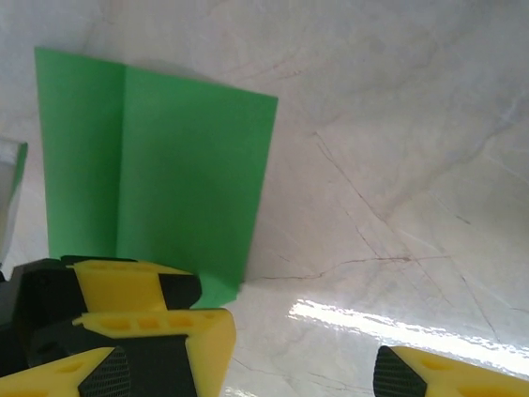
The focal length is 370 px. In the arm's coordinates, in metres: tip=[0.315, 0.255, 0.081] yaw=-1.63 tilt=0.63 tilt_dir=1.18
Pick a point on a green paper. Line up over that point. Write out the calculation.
Green paper: at (154, 157)
Going straight down, the gripper lands at: (349, 273)
Offset right in the image ~ -0.110 m
Offset up in the image ~ 0.044 m
Image right, in the arm's axes = (cos(yaw), sin(yaw)) = (cos(-1.63), sin(-1.63)) = (-0.059, -0.998)
Image up, in the arm's axes = (-sin(yaw), cos(yaw)) = (0.998, -0.059)
Move = offset right * image right + offset up * image up = -0.110 * (-0.059, -0.998) + 0.044 * (0.998, -0.059) = (0.050, 0.107) m
New position = tip + move = (0.315, 0.255) + (0.050, 0.107) = (0.365, 0.362) m
Distance to move = sqrt(0.050**2 + 0.107**2) = 0.118 m
Lined up to begin with (within 0.02 m)? 0.118 >= 0.02, so no
